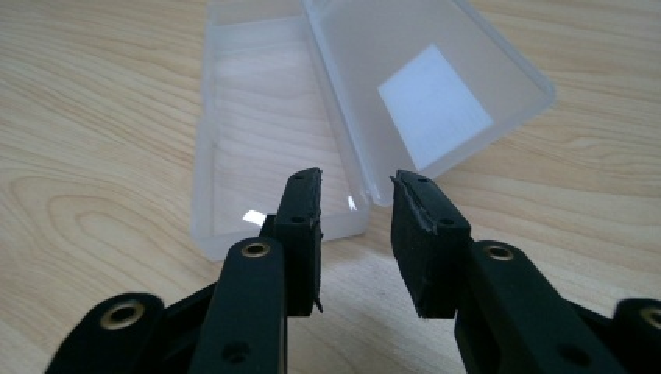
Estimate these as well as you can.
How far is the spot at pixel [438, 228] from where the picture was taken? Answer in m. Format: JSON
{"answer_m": 0.072}

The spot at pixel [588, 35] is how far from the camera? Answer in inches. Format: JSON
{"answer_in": 9.5}

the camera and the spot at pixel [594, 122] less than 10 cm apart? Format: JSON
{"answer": false}

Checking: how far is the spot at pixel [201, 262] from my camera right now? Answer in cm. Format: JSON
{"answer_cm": 14.3}

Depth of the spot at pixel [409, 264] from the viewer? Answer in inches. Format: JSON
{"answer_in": 3.4}

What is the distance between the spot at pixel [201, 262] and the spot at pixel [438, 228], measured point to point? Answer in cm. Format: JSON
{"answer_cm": 10.7}

